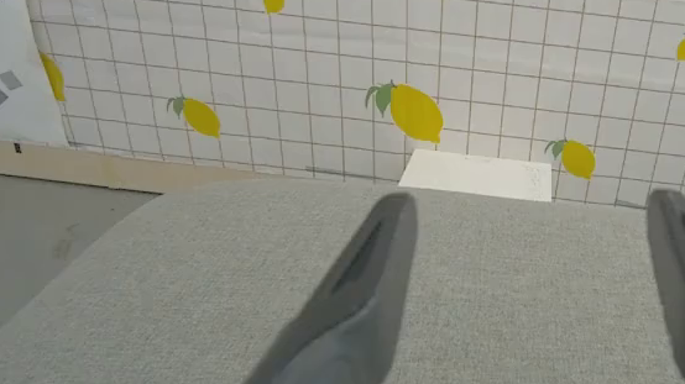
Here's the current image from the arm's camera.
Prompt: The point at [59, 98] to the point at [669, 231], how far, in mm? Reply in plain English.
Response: The point at [59, 98] and the point at [669, 231] sit about 1142 mm from each other.

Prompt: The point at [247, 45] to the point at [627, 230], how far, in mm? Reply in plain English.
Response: The point at [247, 45] and the point at [627, 230] sit about 714 mm from each other.

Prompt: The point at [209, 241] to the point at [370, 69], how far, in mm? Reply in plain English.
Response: The point at [209, 241] and the point at [370, 69] sit about 570 mm from each other.

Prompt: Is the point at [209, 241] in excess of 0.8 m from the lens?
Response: no

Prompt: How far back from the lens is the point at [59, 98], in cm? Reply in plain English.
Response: The point at [59, 98] has a depth from the camera of 111 cm.

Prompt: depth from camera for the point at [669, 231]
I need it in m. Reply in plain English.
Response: The estimated depth of the point at [669, 231] from the camera is 0.09 m.

